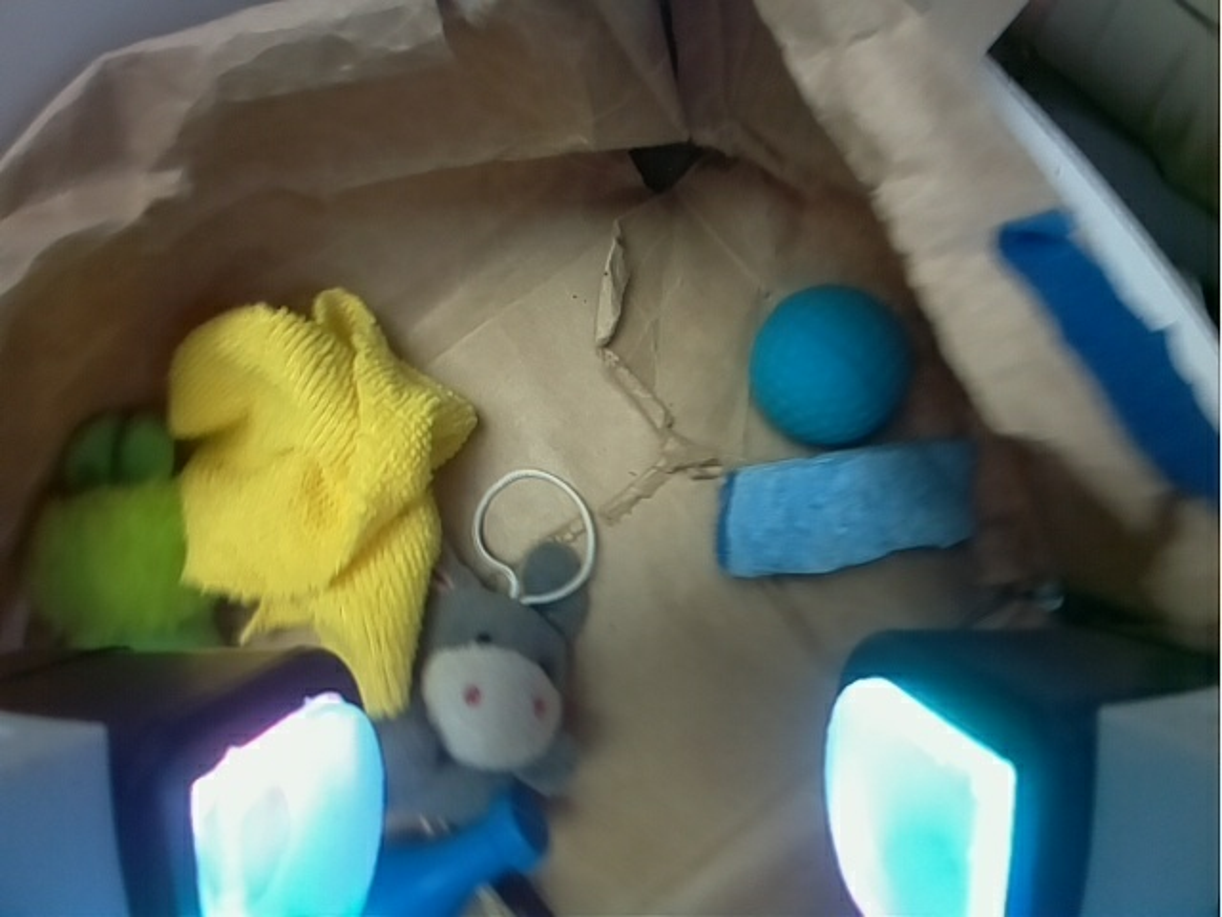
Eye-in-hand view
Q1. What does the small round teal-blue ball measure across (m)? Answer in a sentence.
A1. I'd put it at 0.040 meters.

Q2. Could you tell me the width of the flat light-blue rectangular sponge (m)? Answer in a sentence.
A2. I'd put it at 0.028 meters.

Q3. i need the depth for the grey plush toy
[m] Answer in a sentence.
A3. I'd estimate 0.131 meters.

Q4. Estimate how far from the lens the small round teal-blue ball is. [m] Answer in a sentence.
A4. Its depth is about 0.153 meters.

